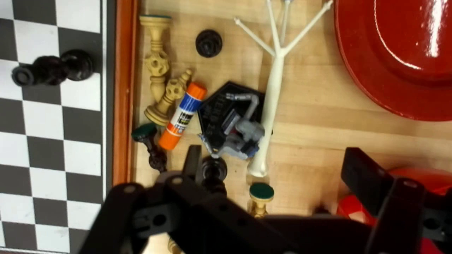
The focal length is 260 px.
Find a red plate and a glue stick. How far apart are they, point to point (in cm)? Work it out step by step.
Red plate: at (388, 77), depth ≈ 27.5 cm
Glue stick: at (182, 116), depth ≈ 27.6 cm
Offset across the image ≈ 22.3 cm
Depth offset = 27.6 - 27.5 = 0.1 cm
Straight-line distance = √(offset across the image² + depth offset²) = √(22.3² + 0.1²) = 22.3 cm
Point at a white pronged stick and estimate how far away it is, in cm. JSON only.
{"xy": [272, 102], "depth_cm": 26.2}
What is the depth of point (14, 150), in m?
0.28
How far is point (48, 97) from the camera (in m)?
0.27
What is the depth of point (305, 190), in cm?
33.3
